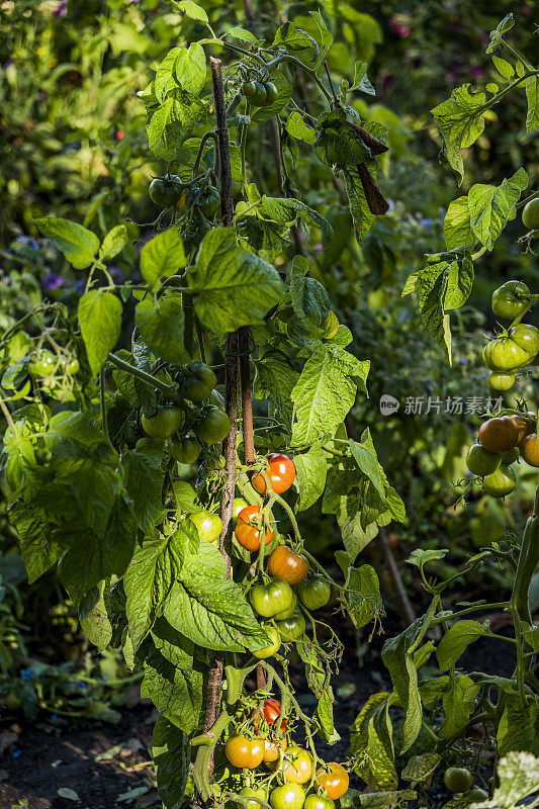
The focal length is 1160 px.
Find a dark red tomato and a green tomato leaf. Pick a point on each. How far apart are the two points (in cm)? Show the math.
Dark red tomato: at (252, 528), depth ≈ 131.5 cm
Green tomato leaf: at (155, 576), depth ≈ 127.0 cm
Offset across the image ≈ 11.6 cm
Depth offset = 131.5 − 127.0 = 4.5 cm
Total distance = √(offset across the image² + depth offset²) = √(11.6² + 4.5²) = 12.4 cm
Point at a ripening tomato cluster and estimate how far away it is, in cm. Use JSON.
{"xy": [279, 564], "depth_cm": 132.7}
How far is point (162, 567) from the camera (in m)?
1.271
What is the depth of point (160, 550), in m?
1.289
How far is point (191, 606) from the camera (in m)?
1.257
